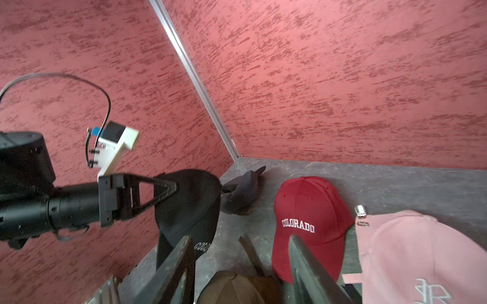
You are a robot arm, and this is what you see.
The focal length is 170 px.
Measured at the fingertips, my distance to the silver buckle near [360, 210] is 448 mm.
